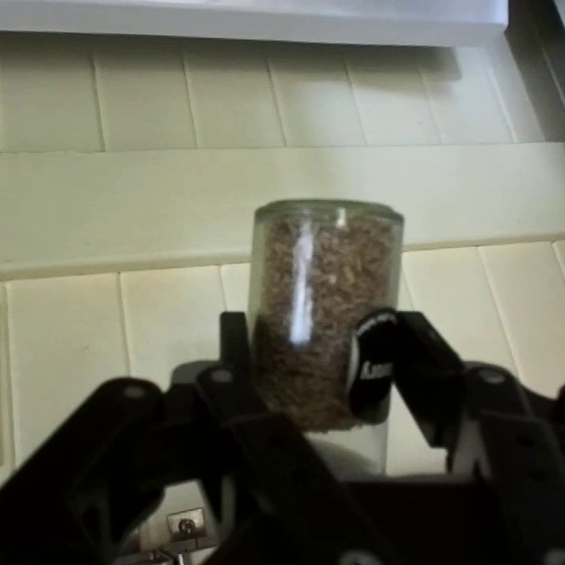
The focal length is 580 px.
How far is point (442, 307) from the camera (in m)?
0.497
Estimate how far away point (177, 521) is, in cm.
39.1
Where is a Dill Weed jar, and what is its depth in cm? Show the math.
Location: (325, 256)
Edges: (313, 431), (330, 200)
Span in the image = √((330 - 313)² + (431 - 200)²) = 232 px
Real span ≈ 6.1 cm
Distance = focal length × real span / span in the image = 580 × 6.1 / 232 = 15.2 cm
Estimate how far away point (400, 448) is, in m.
0.447
